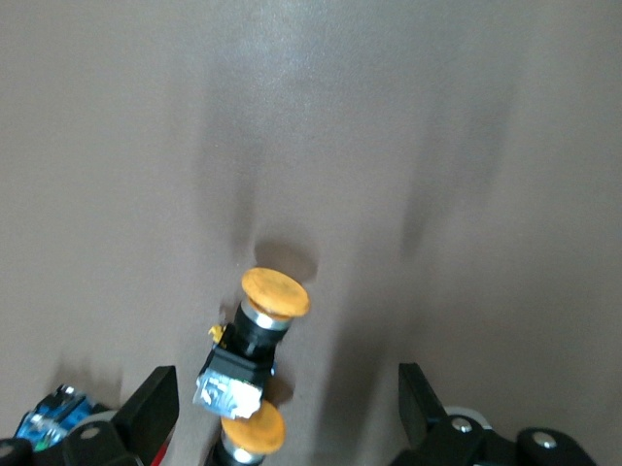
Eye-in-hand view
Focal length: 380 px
| sideways alignment to the yellow button at pixel (x=277, y=293) | 7 millimetres to the left. |
| gripper line to the yellow button at pixel (x=277, y=293), vertical (wrist cam) | 28 millimetres up. |
| fingers to the yellow button at pixel (x=277, y=293) forward along the gripper's pointing direction | 26 millimetres. |
